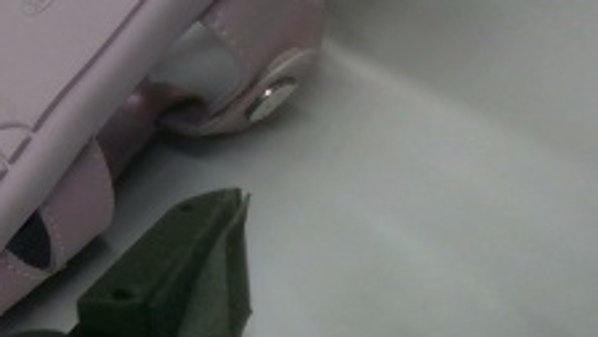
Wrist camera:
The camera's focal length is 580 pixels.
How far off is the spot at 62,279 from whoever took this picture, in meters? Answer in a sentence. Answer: The depth of the spot at 62,279 is 0.170 metres.
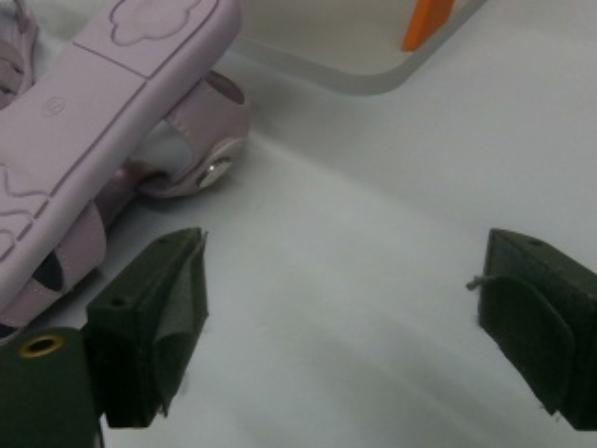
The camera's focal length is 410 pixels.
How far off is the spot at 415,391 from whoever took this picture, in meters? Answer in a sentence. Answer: The depth of the spot at 415,391 is 0.126 metres.
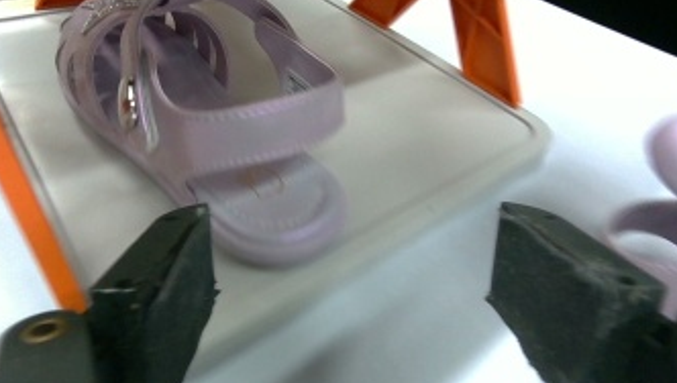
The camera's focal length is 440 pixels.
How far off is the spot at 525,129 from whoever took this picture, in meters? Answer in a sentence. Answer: The depth of the spot at 525,129 is 0.245 metres.
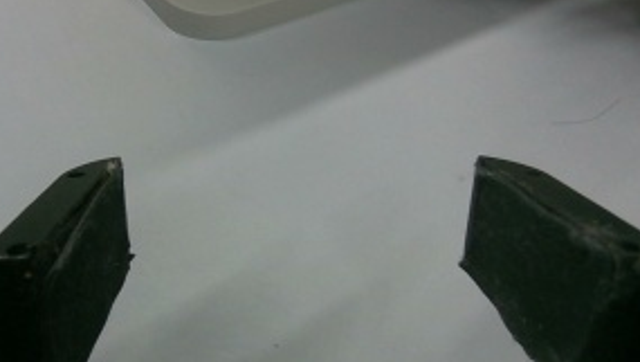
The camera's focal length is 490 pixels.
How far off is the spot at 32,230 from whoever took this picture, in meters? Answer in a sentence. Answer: The depth of the spot at 32,230 is 0.063 metres.
